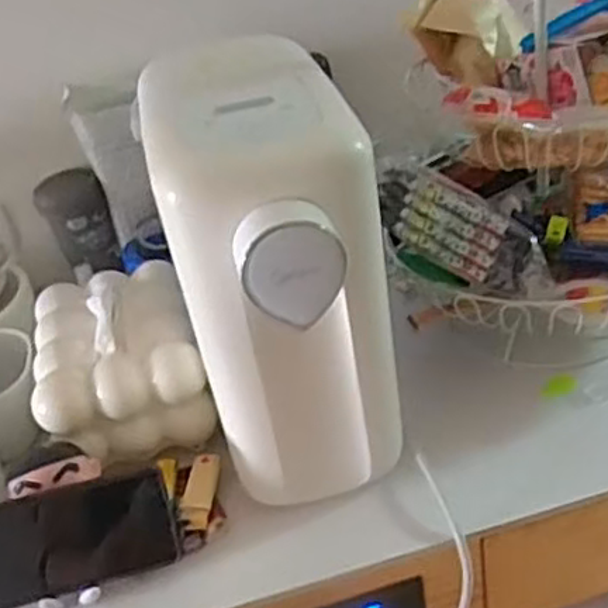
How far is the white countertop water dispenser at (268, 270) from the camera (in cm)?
68.1
